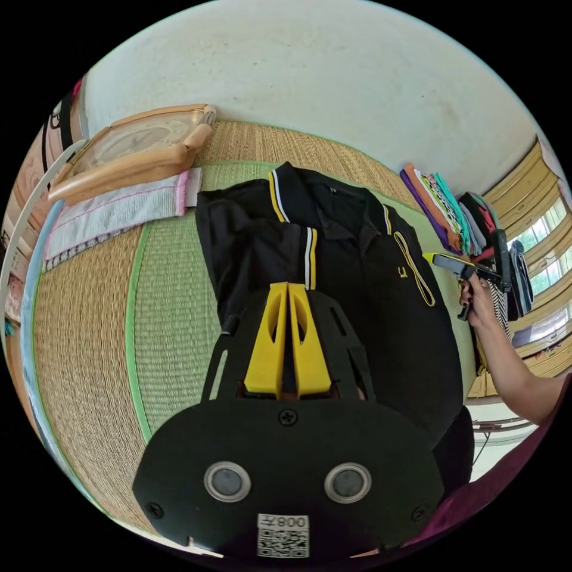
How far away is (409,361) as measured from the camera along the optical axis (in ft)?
0.947

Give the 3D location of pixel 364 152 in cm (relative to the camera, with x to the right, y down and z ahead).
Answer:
(38.9, -70.4, 62.6)

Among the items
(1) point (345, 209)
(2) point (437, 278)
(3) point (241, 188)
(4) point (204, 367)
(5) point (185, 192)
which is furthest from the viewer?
(2) point (437, 278)

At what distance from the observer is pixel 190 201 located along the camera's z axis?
0.803 ft

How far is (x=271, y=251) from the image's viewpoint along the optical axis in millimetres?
267

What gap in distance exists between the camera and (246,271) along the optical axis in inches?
9.08

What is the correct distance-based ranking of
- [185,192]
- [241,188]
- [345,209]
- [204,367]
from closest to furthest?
[204,367]
[185,192]
[241,188]
[345,209]

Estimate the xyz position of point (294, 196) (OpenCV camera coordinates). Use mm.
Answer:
(13, -191, 309)

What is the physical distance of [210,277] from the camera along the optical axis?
225 millimetres

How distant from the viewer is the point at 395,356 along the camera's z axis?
0.283 metres

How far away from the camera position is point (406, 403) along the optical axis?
9.89 inches

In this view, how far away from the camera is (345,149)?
55.9cm

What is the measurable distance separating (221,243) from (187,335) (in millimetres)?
138

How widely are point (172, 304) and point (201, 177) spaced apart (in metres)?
0.270

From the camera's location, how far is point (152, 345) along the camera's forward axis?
0.171 meters

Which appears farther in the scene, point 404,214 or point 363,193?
point 404,214

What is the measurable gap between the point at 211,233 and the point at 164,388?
0.231 meters

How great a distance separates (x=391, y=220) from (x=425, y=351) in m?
0.372

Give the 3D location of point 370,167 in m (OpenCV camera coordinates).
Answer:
(0.376, -0.559, 0.582)

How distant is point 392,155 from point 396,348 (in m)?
1.001

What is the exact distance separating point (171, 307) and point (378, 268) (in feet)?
1.299

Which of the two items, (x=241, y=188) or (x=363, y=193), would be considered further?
(x=363, y=193)

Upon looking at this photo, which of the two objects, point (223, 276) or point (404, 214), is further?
point (404, 214)
